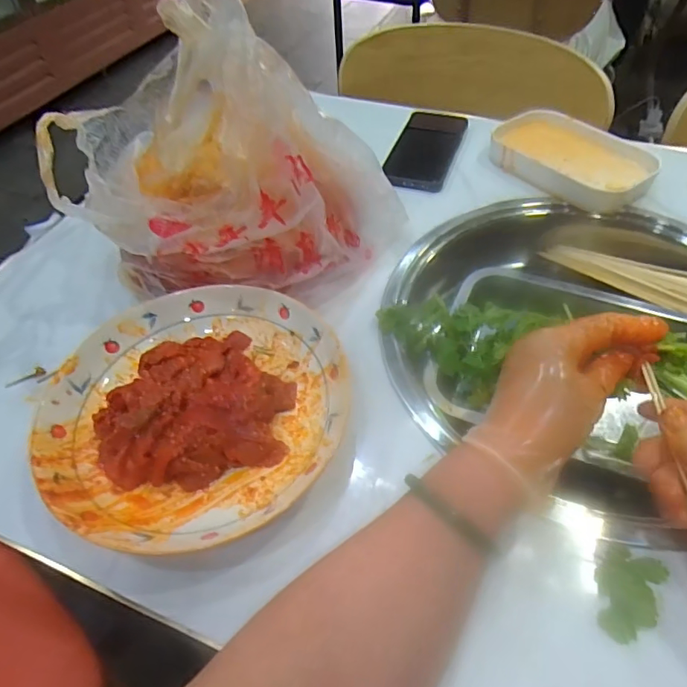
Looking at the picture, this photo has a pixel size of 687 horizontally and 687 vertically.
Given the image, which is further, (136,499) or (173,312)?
(173,312)

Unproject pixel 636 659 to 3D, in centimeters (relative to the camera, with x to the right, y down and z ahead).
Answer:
(17.3, 18.6, 28.9)

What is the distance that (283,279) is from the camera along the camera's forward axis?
1.467 feet

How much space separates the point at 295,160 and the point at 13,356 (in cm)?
32.9

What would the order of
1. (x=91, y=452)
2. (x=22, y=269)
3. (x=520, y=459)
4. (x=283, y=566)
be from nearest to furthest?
(x=520, y=459) → (x=283, y=566) → (x=91, y=452) → (x=22, y=269)

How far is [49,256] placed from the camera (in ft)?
1.84

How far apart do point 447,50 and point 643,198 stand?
0.37 m

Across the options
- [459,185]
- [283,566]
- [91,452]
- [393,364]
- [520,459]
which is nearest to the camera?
[520,459]

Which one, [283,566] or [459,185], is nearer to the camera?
[283,566]

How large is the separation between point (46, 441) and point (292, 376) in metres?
0.19

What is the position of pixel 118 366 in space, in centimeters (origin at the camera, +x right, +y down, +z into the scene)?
(-19.0, 1.9, 43.3)

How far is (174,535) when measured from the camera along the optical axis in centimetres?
33.4

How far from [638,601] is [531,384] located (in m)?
0.15

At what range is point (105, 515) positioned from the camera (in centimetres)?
34.7

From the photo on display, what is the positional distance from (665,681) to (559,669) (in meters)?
0.06

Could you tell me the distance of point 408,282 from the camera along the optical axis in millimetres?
502

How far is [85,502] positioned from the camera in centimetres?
35.2

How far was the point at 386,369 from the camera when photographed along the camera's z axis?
43.7 cm

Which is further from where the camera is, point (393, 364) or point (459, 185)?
point (459, 185)

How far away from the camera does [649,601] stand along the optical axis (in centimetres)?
30.3

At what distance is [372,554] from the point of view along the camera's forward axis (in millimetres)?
277

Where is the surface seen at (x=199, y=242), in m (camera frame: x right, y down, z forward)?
(-0.114, -0.080, 0.402)

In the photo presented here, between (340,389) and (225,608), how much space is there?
166 mm
